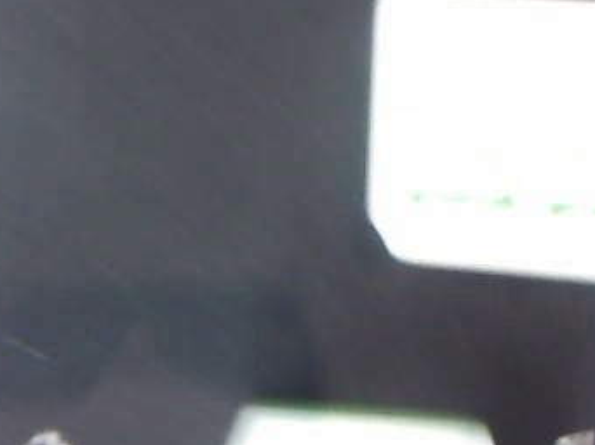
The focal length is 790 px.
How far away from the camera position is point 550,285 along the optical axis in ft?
0.457

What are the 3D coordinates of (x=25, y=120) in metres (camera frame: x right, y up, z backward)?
(-0.047, 0.018, -0.143)

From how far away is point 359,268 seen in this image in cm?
14.3

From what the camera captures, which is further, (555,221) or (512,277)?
(512,277)

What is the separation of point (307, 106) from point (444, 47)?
0.104 feet

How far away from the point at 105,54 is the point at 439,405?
0.287 feet

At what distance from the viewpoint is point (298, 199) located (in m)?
0.140

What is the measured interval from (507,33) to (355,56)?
0.030 m

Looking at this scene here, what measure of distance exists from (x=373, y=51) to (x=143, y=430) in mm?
84

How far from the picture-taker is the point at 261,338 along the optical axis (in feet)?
0.490

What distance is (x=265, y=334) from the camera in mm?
149

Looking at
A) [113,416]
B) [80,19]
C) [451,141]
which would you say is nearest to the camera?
[451,141]

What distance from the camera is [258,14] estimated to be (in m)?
0.131

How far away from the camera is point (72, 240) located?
0.487 ft

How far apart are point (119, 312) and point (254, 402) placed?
3.0 centimetres

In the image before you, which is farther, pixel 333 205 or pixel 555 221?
pixel 333 205

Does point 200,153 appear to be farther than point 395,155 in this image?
Yes

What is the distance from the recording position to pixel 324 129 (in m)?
0.136

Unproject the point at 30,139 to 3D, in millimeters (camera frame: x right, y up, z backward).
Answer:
(-46, 15, -144)

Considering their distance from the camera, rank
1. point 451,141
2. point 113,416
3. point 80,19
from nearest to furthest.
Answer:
1. point 451,141
2. point 80,19
3. point 113,416

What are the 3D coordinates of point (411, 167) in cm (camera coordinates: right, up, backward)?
(1.7, 0.8, -11.5)

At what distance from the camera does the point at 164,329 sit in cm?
15.1

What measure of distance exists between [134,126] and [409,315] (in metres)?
0.059
